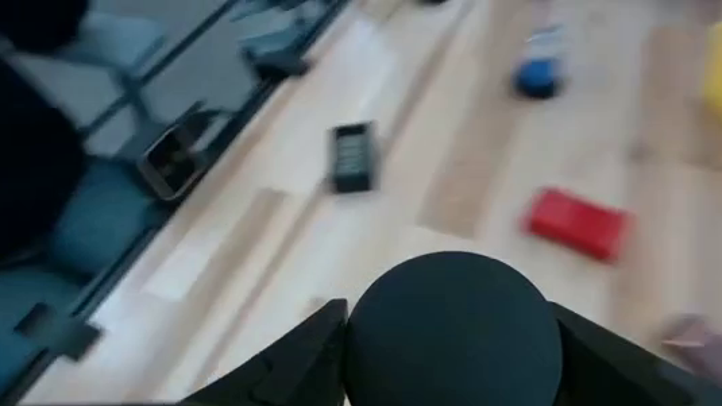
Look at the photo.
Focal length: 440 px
**Question:** What is the real-world size of the block located at <568, 220> at its longest? A rough figure will do. Don't use digits.
**Answer:** Six centimetres.

**Question:** I want to know how far the block located at <568, 220> is from the camera. A rough figure will do. Don't use digits.
**Answer:** Twenty-nine centimetres.

